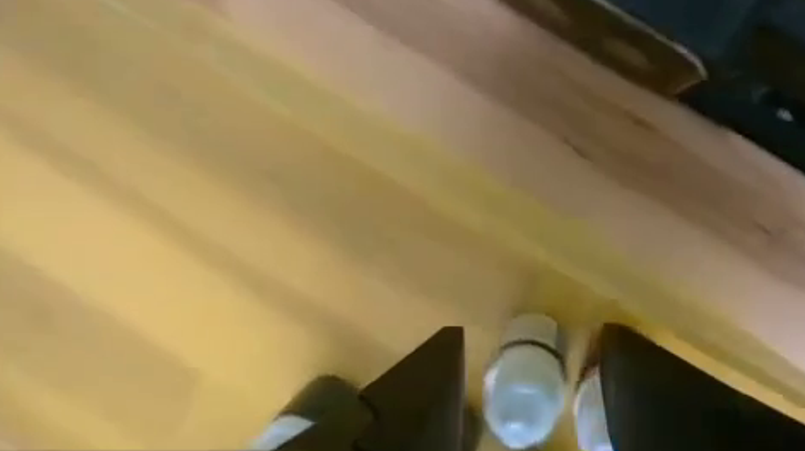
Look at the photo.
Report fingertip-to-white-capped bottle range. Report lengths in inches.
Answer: 0.4
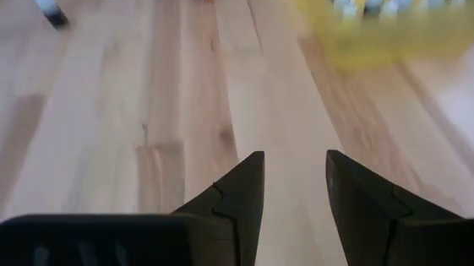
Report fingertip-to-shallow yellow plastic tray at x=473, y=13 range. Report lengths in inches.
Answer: 10.2
